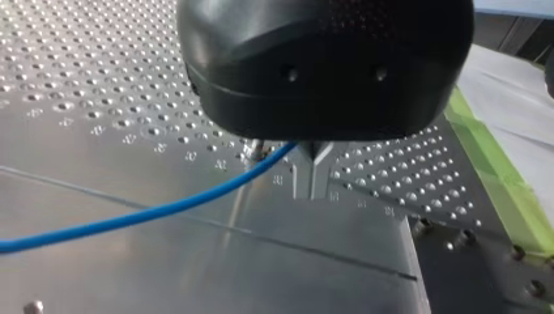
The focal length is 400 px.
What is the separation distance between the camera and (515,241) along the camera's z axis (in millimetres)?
288

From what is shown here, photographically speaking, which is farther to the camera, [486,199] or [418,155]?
[418,155]

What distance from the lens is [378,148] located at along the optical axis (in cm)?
33.8

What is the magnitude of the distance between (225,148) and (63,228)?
11.6 centimetres

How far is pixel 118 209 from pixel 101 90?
0.410ft

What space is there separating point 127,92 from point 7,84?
0.07 meters

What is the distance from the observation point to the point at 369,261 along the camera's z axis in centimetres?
23.0

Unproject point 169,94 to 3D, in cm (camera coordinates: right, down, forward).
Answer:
(-8.8, -5.9, 31.3)

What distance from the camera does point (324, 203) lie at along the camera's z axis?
10.26 inches

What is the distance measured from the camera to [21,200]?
0.20 metres

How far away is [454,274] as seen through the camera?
23.7 centimetres

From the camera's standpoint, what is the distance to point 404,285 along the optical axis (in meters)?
0.22

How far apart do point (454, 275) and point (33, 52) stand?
0.34 meters

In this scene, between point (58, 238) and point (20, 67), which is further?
point (20, 67)

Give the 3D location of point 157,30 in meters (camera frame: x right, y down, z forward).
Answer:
(-0.125, -0.140, 0.403)

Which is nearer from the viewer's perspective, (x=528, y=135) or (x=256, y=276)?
(x=256, y=276)

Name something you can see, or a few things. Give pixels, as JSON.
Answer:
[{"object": "blue cable", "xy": [149, 212]}]

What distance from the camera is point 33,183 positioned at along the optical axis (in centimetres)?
20.5
